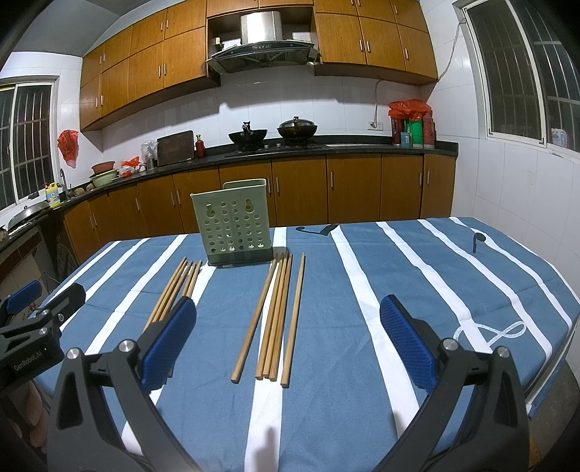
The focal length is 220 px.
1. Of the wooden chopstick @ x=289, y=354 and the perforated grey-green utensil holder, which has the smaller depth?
the wooden chopstick
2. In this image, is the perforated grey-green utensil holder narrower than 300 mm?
yes
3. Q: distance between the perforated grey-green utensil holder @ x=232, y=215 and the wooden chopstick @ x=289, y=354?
252 mm
